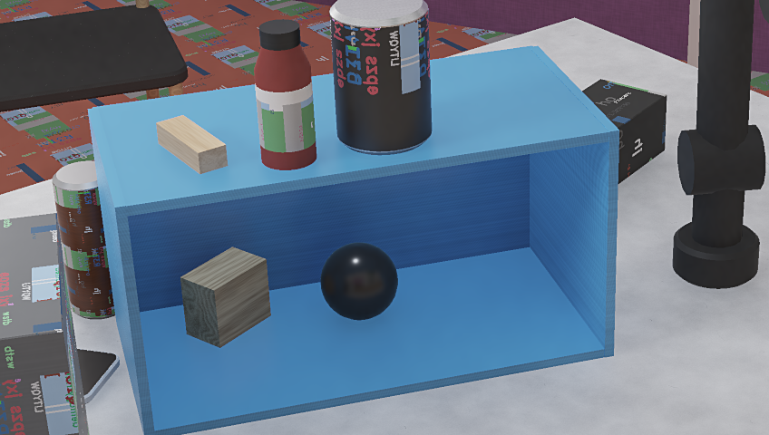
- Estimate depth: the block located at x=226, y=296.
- About 1.41 m.
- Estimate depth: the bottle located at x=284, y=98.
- About 1.24 m.
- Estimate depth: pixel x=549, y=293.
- About 1.48 m.
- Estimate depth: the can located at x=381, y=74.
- About 1.25 m.
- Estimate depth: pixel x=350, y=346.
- About 1.42 m.
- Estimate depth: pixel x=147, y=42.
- About 3.42 m.
